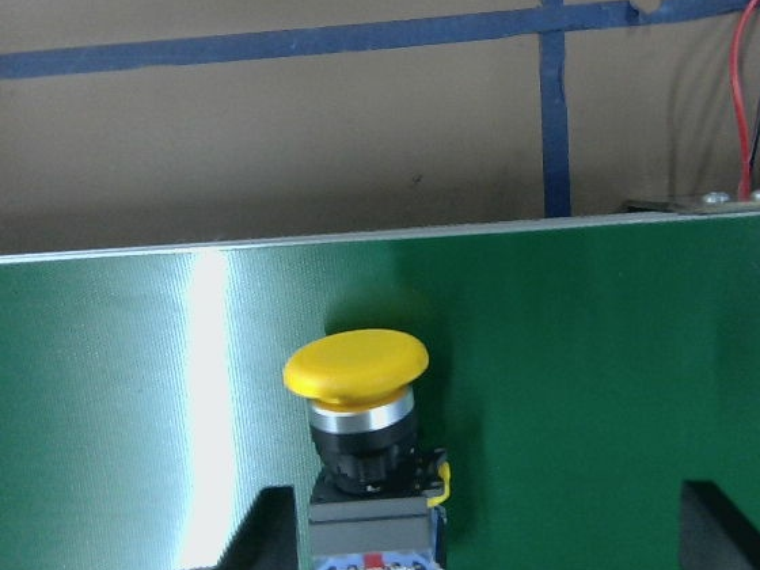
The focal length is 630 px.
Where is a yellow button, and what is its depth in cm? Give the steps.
Location: (350, 368)
Edge pixels: (284, 369), (424, 369)
Span in the image = 424 − 284 = 140 px
Actual span ≈ 3.8 cm
Distance from the camera = focal length × actual span / span in the image = 630 × 3.8 / 140 = 17.1 cm
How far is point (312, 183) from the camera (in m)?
0.26
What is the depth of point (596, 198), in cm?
25.2
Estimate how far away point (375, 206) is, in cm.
25.5
